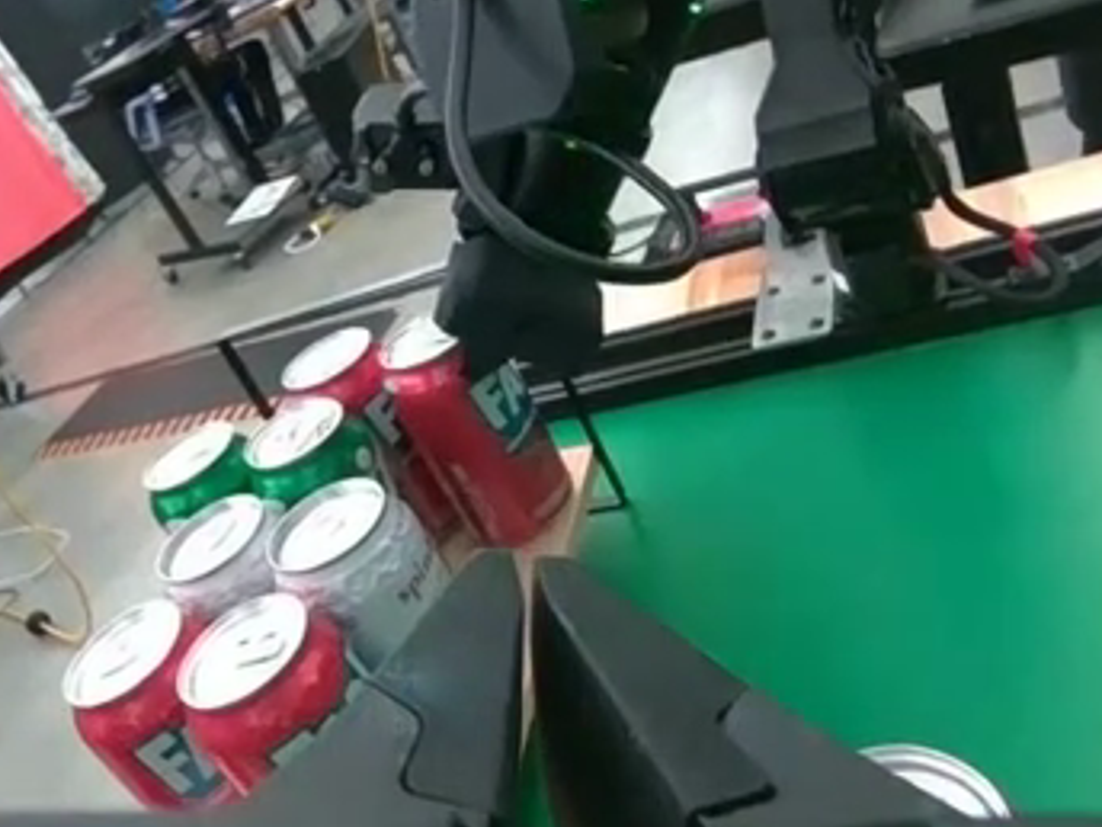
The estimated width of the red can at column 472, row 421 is 6 cm.
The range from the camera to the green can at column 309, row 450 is 48 cm.
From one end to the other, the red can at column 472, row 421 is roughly 13 cm.
